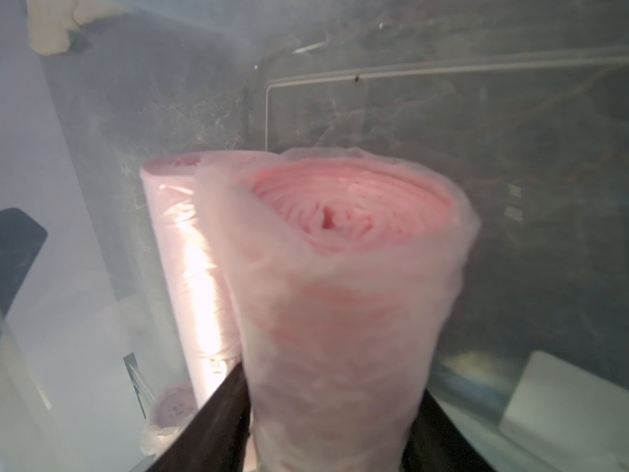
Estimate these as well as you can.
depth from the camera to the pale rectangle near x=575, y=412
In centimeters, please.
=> 6.6 cm
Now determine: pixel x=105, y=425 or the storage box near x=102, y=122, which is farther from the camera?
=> Pixel x=105, y=425
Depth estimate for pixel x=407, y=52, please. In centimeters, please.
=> 6.6 cm
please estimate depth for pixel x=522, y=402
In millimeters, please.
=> 74 mm
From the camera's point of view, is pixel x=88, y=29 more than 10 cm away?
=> Yes
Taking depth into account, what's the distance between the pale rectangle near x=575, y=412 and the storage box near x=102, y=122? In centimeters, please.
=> 30.8 cm
